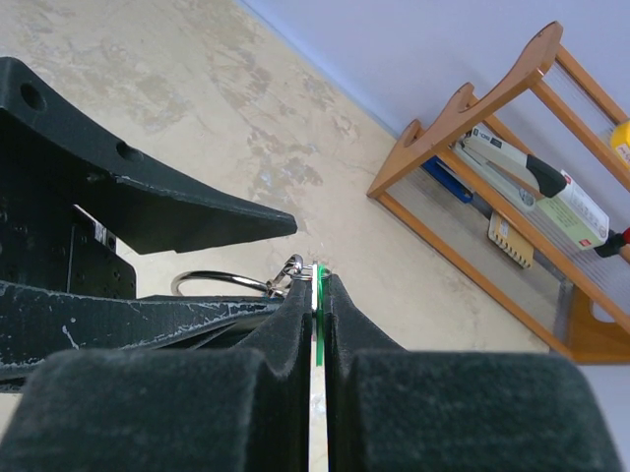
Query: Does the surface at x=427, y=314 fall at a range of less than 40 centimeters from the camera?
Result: Nope.
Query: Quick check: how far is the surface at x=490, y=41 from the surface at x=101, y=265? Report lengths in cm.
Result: 58.7 centimeters.
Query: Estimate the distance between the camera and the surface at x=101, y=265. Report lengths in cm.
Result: 15.4 centimeters.
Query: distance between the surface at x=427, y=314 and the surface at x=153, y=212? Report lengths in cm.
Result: 51.0 centimeters.
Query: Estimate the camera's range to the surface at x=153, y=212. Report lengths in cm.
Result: 15.0 centimeters.
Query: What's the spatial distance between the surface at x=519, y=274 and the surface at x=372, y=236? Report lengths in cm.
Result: 32.1 centimeters.
